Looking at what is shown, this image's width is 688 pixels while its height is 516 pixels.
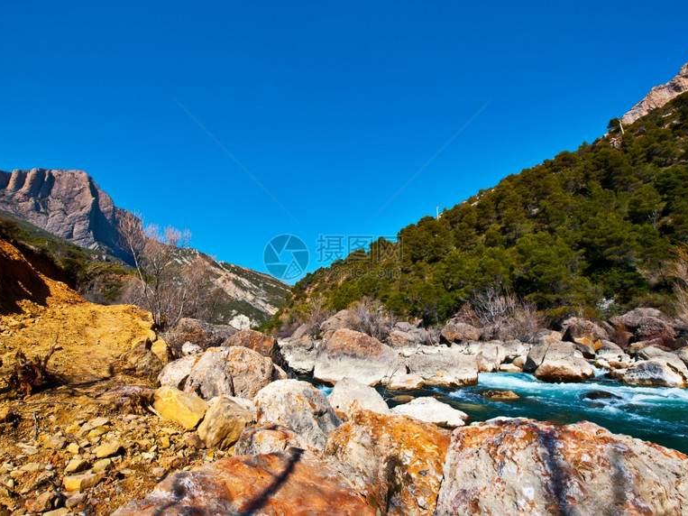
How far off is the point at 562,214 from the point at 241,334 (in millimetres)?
46250

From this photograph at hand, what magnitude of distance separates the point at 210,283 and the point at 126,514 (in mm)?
26683

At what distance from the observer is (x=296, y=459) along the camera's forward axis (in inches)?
142

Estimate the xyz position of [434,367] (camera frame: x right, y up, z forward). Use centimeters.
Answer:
(469, -574, 1722)

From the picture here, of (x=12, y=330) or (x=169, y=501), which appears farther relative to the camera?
(x=12, y=330)

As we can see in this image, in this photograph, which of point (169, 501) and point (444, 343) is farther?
point (444, 343)

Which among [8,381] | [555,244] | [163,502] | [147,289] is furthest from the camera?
[555,244]

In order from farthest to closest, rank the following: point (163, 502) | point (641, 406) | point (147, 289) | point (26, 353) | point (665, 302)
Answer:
point (665, 302) → point (147, 289) → point (641, 406) → point (26, 353) → point (163, 502)

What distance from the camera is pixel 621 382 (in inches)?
573

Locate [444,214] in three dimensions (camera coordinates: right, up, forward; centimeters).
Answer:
(2110, 911, 6924)

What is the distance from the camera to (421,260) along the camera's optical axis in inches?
2350

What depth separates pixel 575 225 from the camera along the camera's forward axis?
41.4m

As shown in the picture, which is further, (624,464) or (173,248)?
(173,248)

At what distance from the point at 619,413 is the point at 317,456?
38.1 ft

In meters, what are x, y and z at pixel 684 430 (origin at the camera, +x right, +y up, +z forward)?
(9.22, -4.69, 9.15)

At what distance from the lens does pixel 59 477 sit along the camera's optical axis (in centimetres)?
317

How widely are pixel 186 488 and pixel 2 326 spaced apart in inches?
295

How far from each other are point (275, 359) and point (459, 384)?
9.24m

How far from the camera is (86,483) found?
3155 millimetres

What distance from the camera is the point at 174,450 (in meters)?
4.25

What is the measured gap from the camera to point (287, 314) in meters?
66.9

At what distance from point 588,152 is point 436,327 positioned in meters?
60.3

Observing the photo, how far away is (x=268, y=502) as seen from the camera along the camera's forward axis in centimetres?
282
